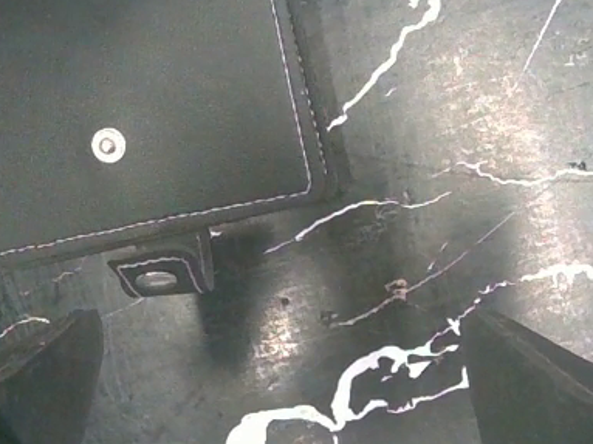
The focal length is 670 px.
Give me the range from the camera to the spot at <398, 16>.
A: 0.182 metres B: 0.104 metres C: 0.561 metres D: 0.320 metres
A
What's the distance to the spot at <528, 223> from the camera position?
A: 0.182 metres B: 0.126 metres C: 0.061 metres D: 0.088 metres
A
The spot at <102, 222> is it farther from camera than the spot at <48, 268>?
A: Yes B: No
B
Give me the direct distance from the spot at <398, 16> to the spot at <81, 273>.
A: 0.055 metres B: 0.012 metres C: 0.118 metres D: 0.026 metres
C
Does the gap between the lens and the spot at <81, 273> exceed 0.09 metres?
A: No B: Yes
B
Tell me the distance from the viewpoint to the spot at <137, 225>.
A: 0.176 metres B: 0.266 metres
A
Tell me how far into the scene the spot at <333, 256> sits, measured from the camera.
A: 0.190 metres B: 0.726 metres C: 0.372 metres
A
